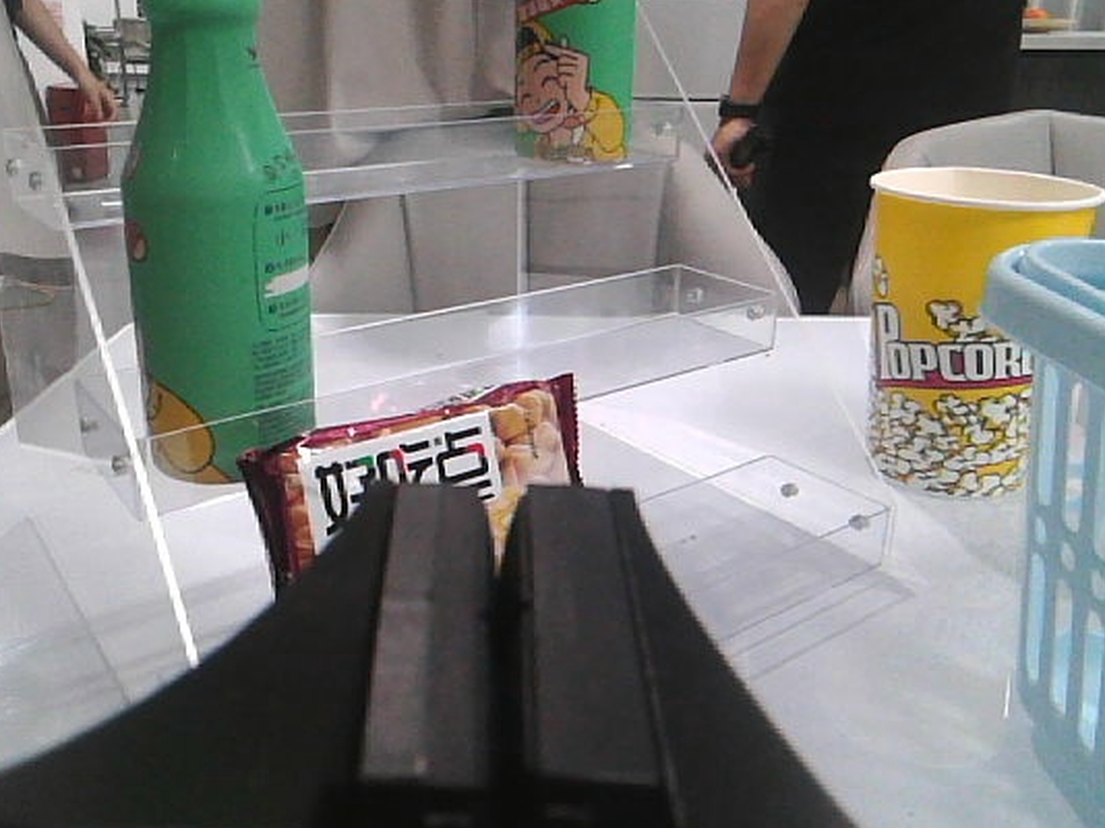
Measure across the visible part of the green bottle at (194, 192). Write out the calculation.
Physical span ≈ 6.3 cm
Edges: (123, 199), (302, 184)
Apparent span = √((302 - 123)² + (199 - 184)²) = 180 px
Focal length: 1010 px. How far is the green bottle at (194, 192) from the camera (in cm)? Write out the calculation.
Distance from the camera = focal length × physical span / apparent span = 1010 × 6.3 / 180 = 35.4 cm
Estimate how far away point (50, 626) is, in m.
0.47
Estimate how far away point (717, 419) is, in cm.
71.0
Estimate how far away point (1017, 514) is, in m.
0.57
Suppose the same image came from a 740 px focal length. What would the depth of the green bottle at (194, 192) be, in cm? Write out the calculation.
Distance from the camera = focal length × physical span / apparent span = 740 × 6.3 / 180 = 25.9 cm
